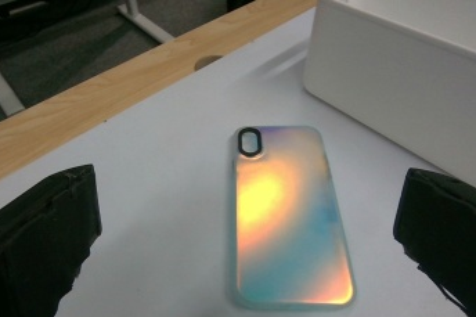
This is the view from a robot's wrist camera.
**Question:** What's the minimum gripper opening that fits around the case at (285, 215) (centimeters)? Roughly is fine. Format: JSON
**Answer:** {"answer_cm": 7}

